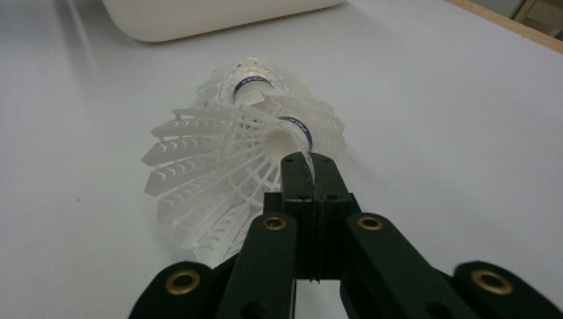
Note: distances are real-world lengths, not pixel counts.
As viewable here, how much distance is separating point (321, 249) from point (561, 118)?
0.242 m

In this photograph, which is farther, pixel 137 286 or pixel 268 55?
pixel 268 55

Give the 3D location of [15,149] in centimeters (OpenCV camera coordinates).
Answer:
(-15.0, -0.5, 16.1)

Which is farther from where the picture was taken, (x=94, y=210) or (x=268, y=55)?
(x=268, y=55)

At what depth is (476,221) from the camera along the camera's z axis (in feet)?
0.490

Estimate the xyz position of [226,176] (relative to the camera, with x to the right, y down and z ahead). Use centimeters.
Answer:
(-2.6, 0.8, 13.5)

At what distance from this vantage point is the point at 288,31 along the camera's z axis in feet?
0.893

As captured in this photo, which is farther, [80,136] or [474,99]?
[474,99]

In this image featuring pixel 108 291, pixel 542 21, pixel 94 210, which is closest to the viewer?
pixel 108 291

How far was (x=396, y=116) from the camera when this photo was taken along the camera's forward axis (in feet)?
0.660

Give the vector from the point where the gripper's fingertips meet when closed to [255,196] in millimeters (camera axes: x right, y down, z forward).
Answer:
(-20, 10, 14)

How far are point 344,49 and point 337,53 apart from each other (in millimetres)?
10

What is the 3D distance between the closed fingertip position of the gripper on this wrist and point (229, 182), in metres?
0.039

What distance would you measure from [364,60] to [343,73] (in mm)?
31

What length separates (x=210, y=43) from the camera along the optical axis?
9.85 inches

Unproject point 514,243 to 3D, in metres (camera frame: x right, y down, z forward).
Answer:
(0.116, 0.042, 0.142)

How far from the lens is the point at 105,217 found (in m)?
0.138

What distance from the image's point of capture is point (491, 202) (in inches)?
6.21

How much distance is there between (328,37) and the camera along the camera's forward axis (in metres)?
0.270

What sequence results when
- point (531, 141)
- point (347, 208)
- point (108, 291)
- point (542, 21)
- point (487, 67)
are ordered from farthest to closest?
point (542, 21) → point (487, 67) → point (531, 141) → point (108, 291) → point (347, 208)

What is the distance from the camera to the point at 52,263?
12.3 centimetres

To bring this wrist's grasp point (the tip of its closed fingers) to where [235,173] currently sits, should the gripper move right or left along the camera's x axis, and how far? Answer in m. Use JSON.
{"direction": "left", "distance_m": 0.030}

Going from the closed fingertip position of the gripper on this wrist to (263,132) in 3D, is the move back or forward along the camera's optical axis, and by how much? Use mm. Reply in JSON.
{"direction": "forward", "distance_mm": 32}

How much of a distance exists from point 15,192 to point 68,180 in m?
0.023

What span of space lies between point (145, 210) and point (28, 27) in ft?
0.768

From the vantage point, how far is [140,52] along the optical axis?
0.768 feet

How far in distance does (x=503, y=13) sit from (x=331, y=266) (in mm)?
1485
